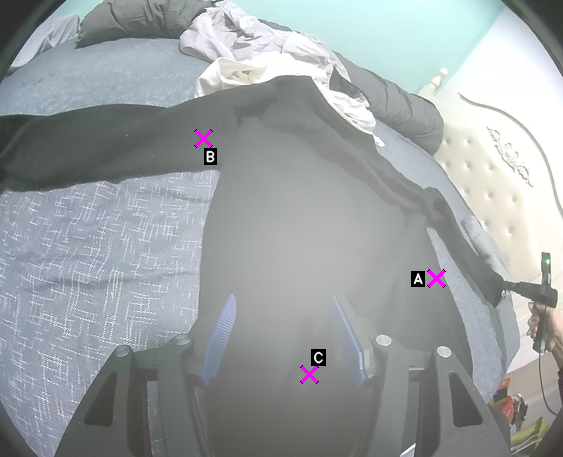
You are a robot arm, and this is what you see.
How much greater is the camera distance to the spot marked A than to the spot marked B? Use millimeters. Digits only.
89

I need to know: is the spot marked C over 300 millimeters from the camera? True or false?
False

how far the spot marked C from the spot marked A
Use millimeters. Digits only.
269

